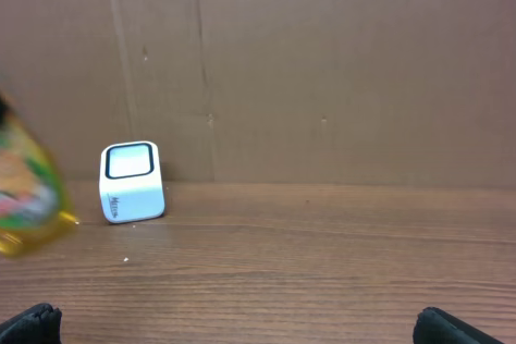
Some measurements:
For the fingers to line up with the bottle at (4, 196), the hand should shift 15 cm to the left.
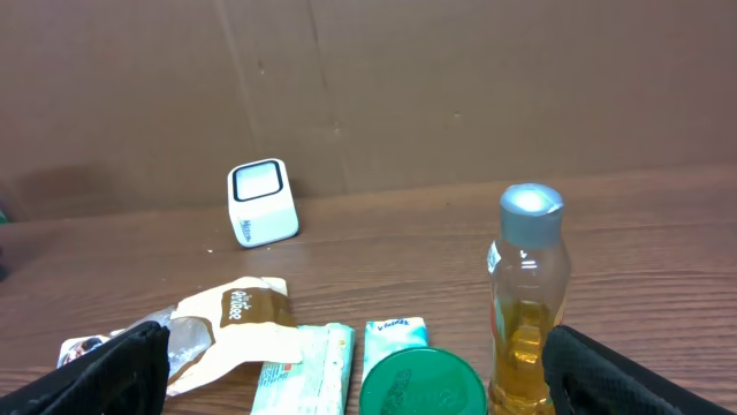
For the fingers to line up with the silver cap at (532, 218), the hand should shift 8 cm to the right.
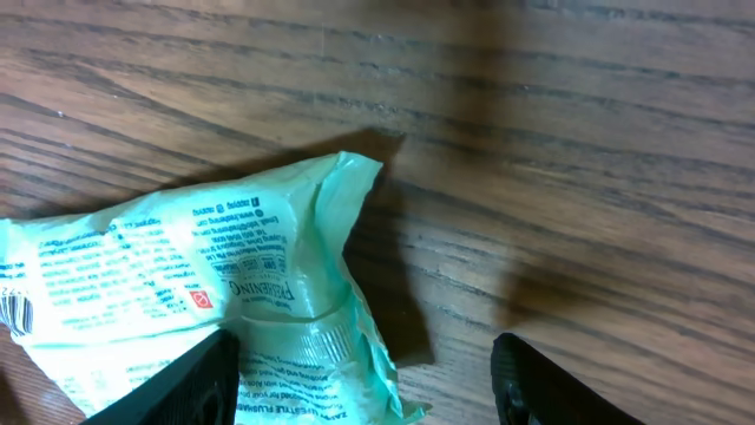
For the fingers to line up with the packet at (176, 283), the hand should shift 5 cm to the left.
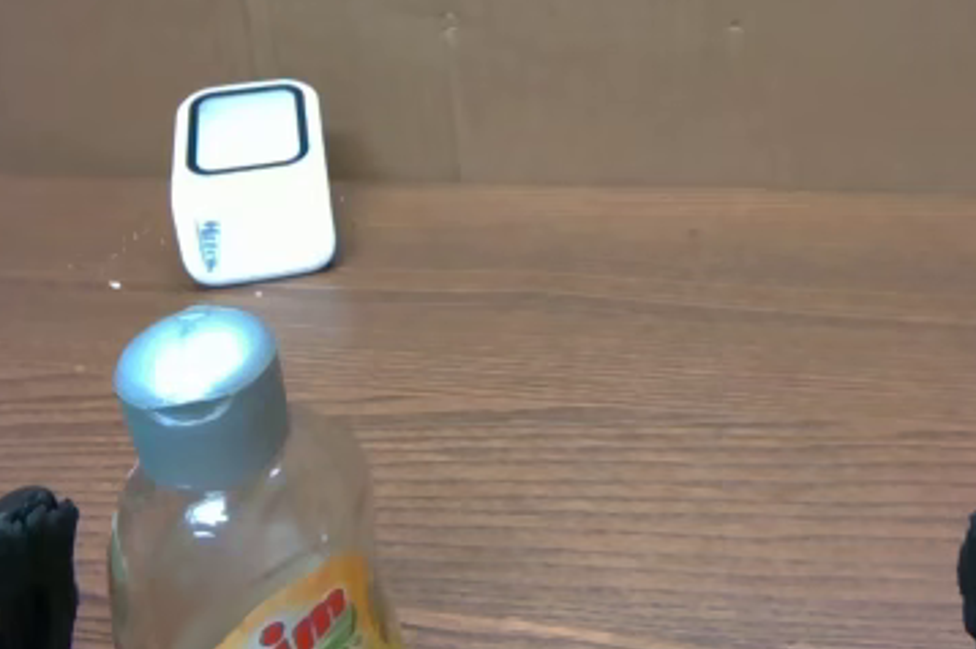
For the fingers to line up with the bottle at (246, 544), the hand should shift 6 cm to the left.
